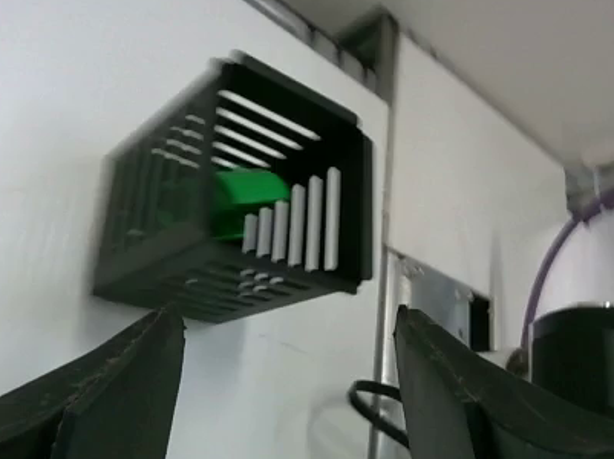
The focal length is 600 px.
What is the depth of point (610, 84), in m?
0.54
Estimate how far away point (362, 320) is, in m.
0.40
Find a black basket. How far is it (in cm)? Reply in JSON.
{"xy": [248, 117], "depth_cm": 26.3}
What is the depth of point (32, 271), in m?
0.26
